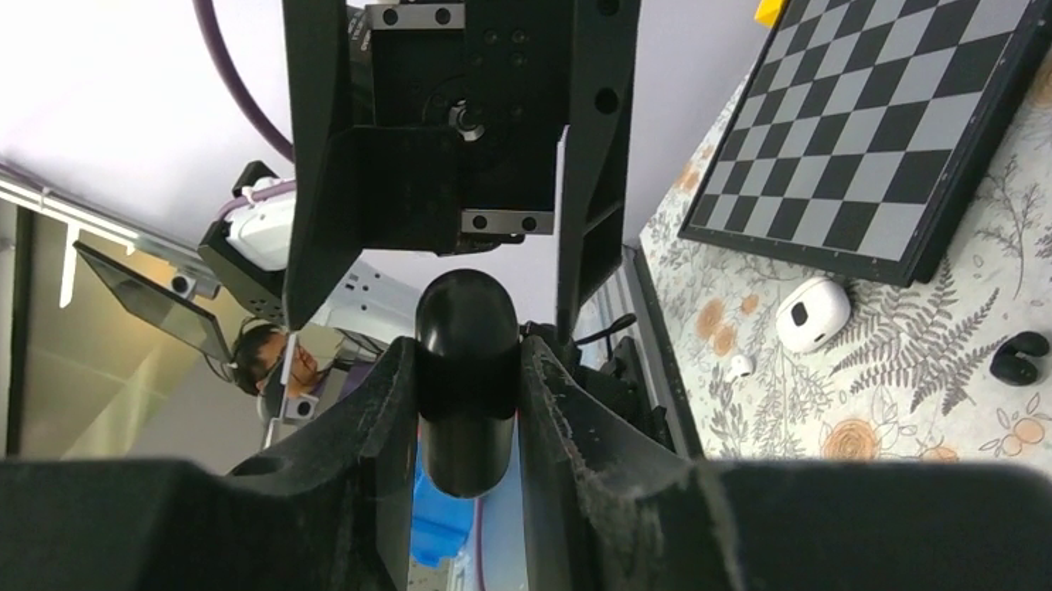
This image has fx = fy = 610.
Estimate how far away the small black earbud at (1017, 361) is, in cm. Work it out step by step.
Real size ≈ 2.7 cm
Endpoints: (1008, 383), (1031, 332)
Apparent size = √((1031 - 1008)² + (383 - 332)²) = 56 px
Depth = focal length × real size / apparent size = 610 × 2.7 / 56 = 29.4 cm
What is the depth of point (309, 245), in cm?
18.8
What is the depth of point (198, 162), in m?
0.87
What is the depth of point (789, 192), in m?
0.49
